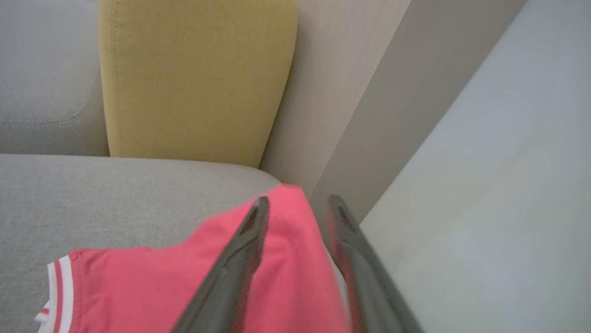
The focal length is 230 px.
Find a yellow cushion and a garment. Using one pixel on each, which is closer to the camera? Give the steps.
Yellow cushion: at (194, 78), depth ≈ 35.2 cm
Garment: at (139, 287), depth ≈ 17.6 cm
Comparison: 17.6 < 35.2
Closer: garment
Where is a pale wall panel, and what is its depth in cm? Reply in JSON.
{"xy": [351, 93], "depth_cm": 32.4}
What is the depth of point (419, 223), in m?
0.46
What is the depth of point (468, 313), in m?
0.39
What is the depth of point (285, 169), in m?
0.47
